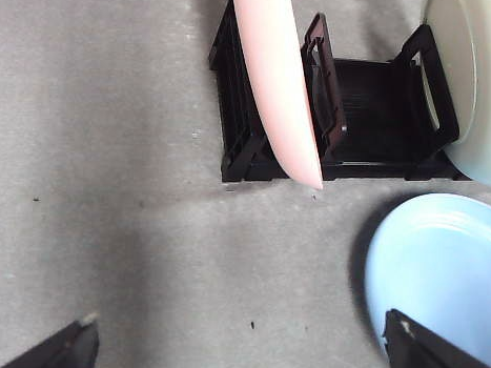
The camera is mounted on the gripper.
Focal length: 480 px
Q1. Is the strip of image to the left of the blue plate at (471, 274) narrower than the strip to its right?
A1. No.

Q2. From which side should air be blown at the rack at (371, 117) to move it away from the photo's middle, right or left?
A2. Left.

